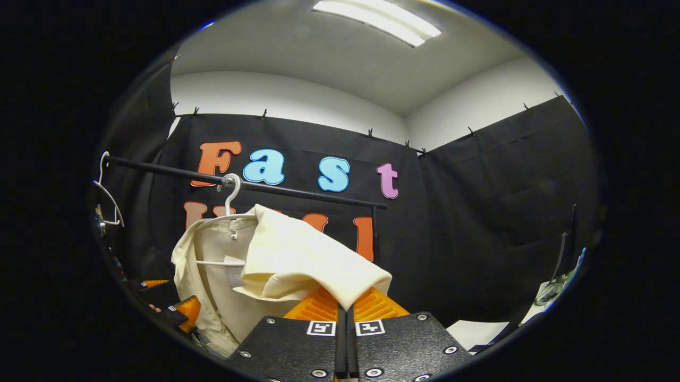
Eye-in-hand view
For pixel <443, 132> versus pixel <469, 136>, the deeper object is pixel <443, 132>.
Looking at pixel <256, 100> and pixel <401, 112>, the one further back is pixel <401, 112>.
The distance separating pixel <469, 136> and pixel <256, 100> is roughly 2.45 m.
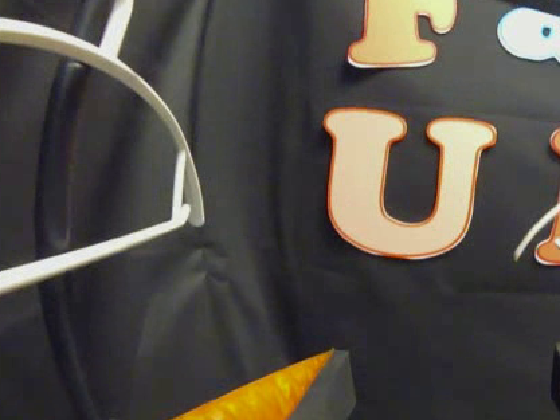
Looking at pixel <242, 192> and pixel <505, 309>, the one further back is pixel <242, 192>.
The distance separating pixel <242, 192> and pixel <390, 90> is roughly 0.36 m.
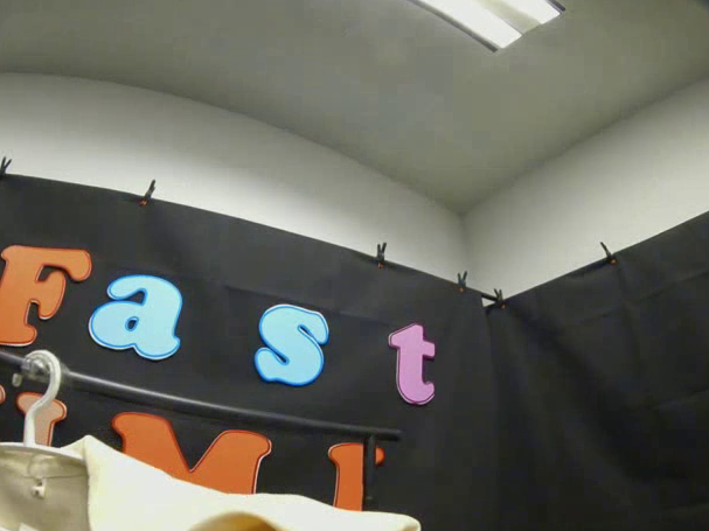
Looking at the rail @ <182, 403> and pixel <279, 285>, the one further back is pixel <279, 285>.
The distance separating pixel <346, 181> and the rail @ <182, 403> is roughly 2.73 m.
